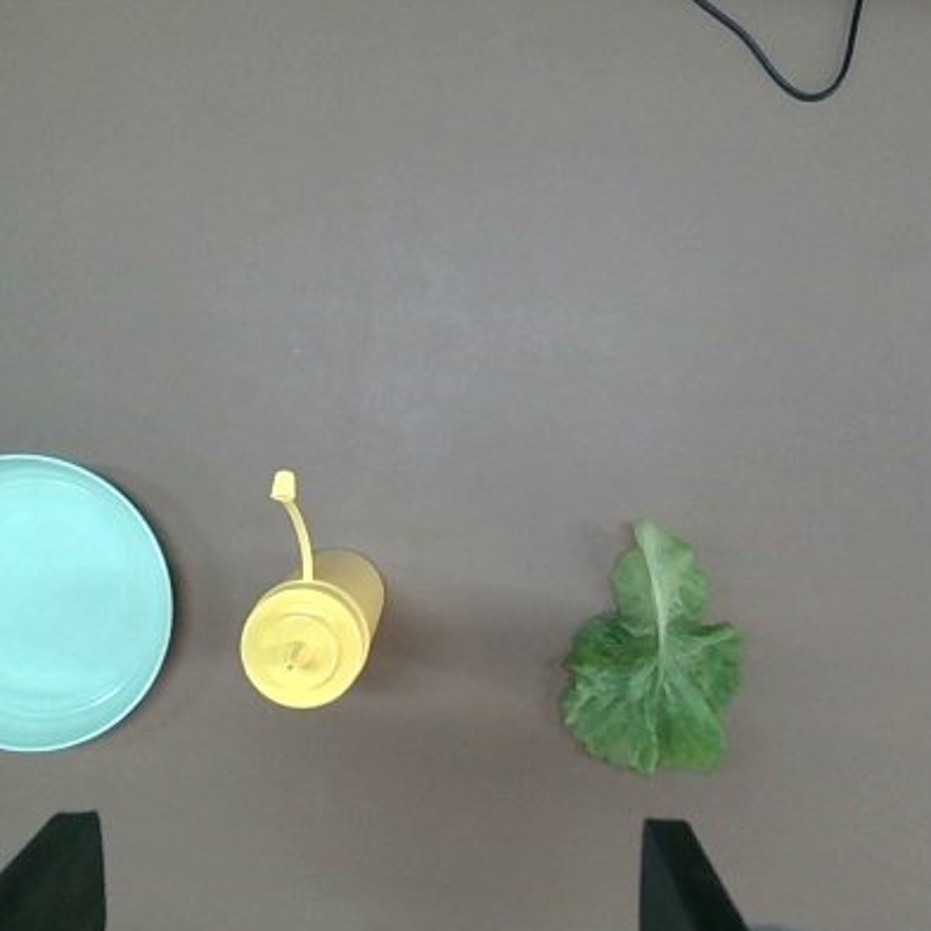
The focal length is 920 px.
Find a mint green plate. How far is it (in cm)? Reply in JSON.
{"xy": [22, 576], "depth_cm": 61.8}
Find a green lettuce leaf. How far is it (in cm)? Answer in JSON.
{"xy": [655, 671], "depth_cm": 59.9}
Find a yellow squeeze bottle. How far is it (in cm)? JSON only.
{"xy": [306, 636], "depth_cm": 45.3}
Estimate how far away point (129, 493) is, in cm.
62.1
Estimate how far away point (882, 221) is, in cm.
59.7
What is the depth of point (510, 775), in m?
0.628
